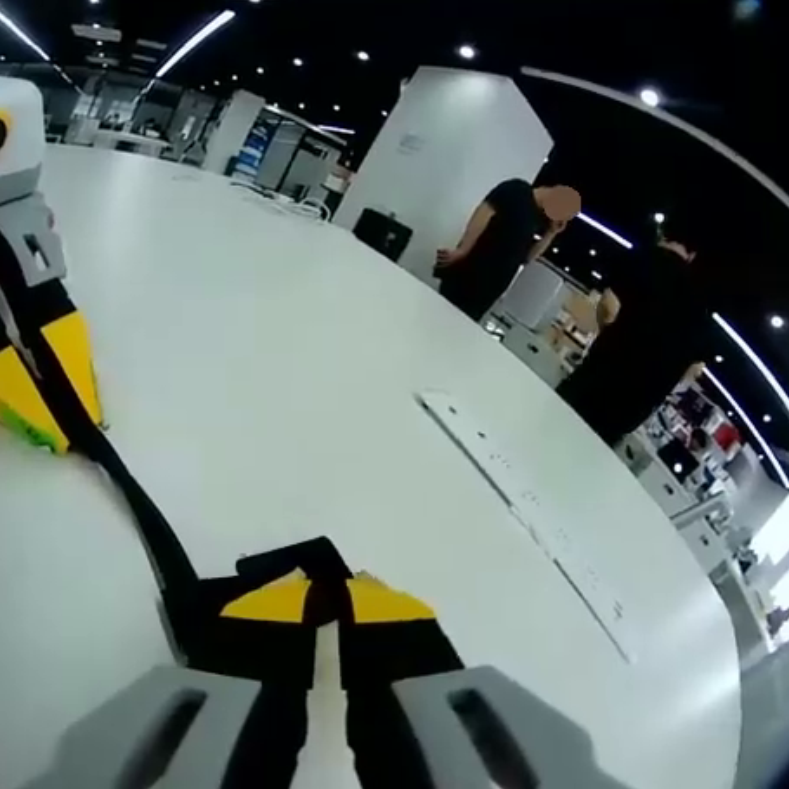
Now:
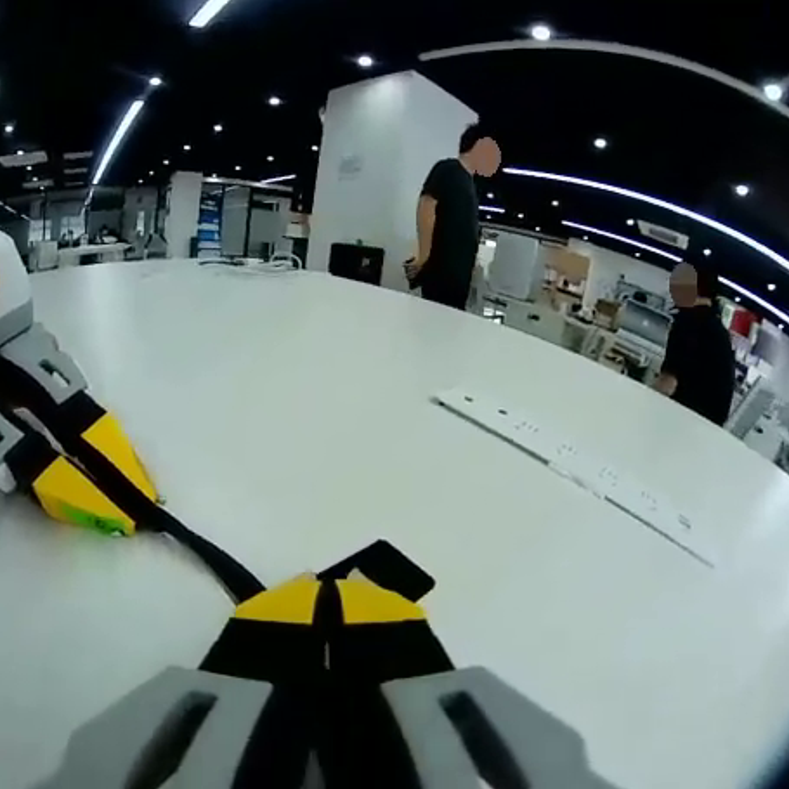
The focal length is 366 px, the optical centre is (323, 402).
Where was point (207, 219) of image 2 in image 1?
[253, 144]
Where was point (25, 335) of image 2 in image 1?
[20, 203]
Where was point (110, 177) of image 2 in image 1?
[174, 75]
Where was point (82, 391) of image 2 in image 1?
[58, 279]
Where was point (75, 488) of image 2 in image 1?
[15, 385]
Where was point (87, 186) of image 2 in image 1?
[149, 76]
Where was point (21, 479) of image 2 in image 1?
out of view
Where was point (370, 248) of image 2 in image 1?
[399, 225]
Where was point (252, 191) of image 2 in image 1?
[306, 132]
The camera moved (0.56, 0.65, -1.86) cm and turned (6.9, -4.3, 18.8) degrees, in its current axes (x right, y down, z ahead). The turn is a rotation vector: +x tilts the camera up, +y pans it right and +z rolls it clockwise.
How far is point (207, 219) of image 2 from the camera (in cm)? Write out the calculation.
Match in image 1: (253, 144)
Lens distortion: too large to triangulate
Depth by eye ~ 523.6 cm
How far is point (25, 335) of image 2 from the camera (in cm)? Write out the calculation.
Match in image 1: (20, 203)
Lens distortion: too large to triangulate
Depth by eye ~ 15.3 cm
